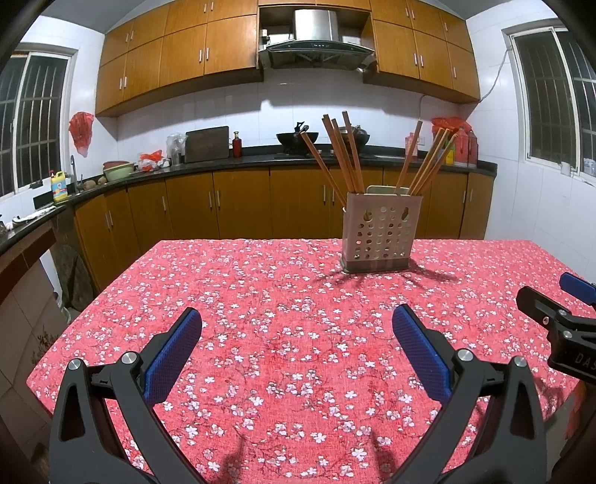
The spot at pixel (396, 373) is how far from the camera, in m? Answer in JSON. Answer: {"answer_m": 0.202}
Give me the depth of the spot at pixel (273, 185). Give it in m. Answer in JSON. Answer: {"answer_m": 1.459}
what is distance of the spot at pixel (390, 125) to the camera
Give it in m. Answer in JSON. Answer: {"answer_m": 1.824}
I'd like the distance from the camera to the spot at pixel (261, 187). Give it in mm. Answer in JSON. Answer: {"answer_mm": 1460}
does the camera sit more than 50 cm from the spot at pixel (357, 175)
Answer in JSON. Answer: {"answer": false}
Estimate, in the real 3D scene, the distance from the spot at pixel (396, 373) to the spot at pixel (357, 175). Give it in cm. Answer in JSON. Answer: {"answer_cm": 26.9}
